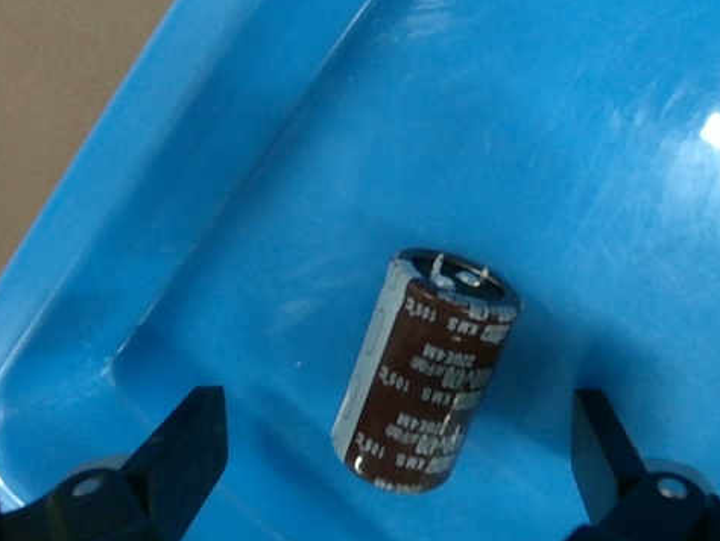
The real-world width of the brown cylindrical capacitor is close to 28 mm.
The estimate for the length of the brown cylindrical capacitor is 53 mm.
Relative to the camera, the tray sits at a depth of 129 mm.
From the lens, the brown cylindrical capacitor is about 122 mm away.
